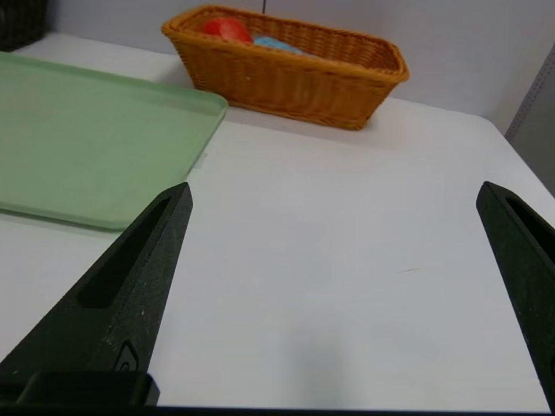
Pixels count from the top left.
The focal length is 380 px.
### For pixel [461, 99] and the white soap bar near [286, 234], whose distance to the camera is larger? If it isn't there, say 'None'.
None

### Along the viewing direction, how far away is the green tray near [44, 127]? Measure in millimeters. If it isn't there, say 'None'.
About 385 mm

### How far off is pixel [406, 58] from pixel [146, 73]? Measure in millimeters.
About 393 mm

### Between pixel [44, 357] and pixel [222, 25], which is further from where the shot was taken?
Pixel [222, 25]

